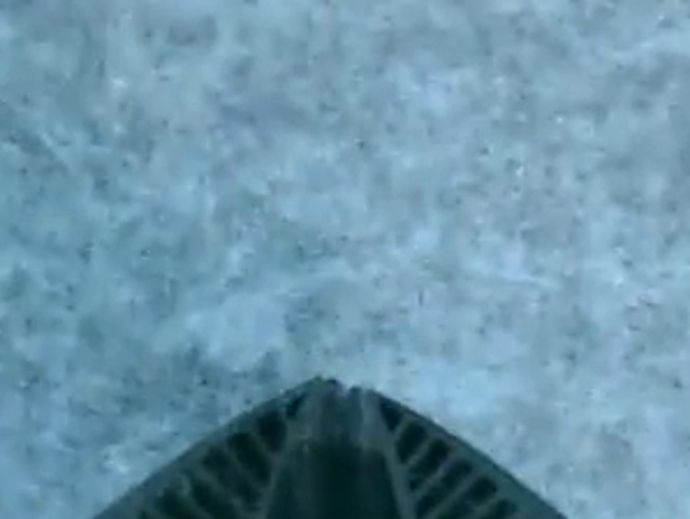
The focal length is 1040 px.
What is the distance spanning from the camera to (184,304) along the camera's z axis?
0.139 meters

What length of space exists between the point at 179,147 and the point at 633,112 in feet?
0.202

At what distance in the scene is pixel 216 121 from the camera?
141mm

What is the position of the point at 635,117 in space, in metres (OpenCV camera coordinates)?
(0.040, -0.019, 0.139)

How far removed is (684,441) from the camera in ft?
0.443

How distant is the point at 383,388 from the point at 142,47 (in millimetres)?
56

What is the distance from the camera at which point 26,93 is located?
143mm

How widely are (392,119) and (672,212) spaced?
40 mm

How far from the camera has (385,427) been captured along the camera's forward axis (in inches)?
4.52

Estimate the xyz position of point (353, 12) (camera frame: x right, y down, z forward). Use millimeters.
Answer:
(1, -34, 142)

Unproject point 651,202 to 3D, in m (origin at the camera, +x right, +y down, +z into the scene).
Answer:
(0.041, -0.008, 0.138)

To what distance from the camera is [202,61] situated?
142 millimetres

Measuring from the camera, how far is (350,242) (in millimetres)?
139

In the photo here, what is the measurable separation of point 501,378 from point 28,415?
0.061 metres

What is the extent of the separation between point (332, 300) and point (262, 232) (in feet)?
0.042

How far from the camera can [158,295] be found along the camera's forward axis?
5.48 inches

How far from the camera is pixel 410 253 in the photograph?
13.9cm
